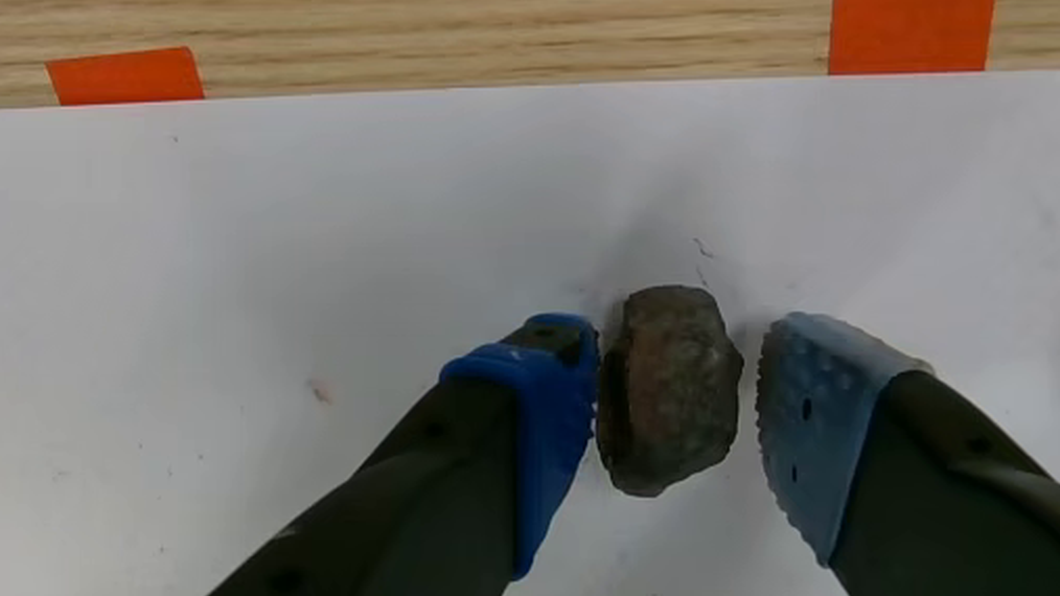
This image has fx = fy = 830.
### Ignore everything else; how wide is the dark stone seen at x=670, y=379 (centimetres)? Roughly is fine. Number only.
2

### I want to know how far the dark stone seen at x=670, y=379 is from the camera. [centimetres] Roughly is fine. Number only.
12

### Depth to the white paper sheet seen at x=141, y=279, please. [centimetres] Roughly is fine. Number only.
12

